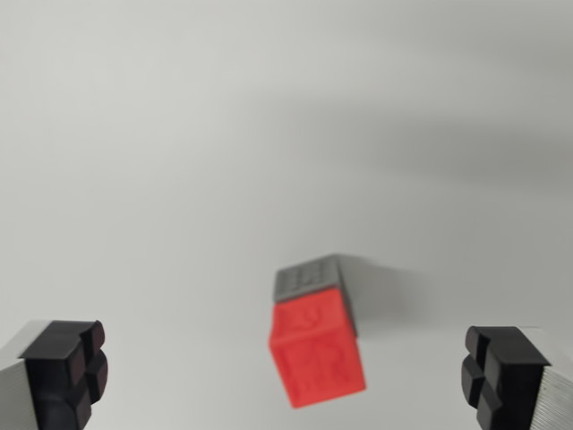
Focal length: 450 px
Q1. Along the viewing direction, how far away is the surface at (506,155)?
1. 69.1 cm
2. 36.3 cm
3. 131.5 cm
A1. 2.

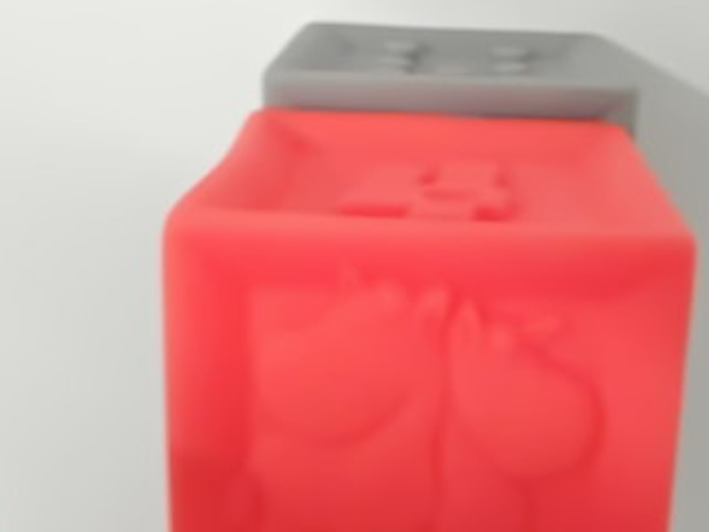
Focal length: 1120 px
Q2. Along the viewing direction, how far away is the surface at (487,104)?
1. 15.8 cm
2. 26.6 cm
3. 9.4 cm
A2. 1.

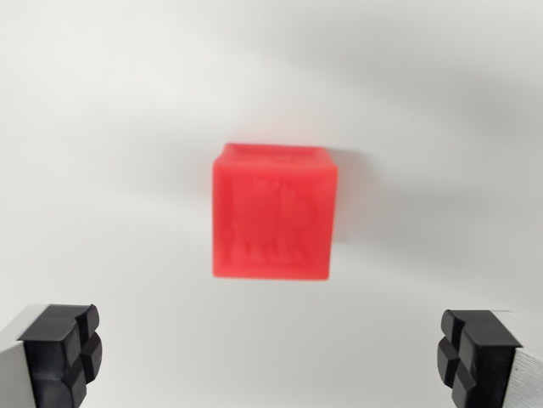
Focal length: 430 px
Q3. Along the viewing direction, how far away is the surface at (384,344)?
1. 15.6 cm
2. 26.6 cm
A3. 2.

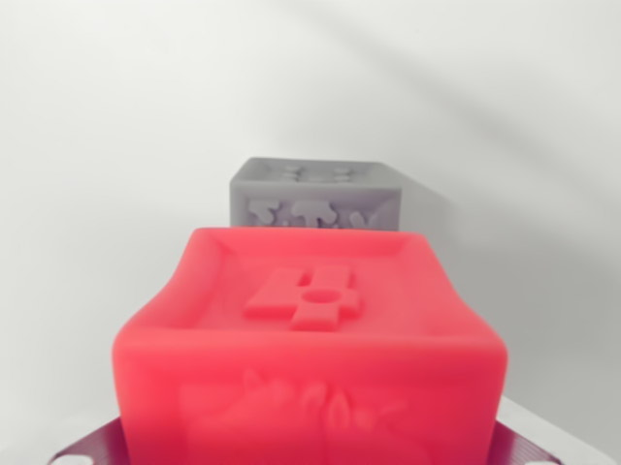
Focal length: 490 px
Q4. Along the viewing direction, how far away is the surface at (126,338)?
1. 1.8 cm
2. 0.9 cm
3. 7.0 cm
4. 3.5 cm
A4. 3.

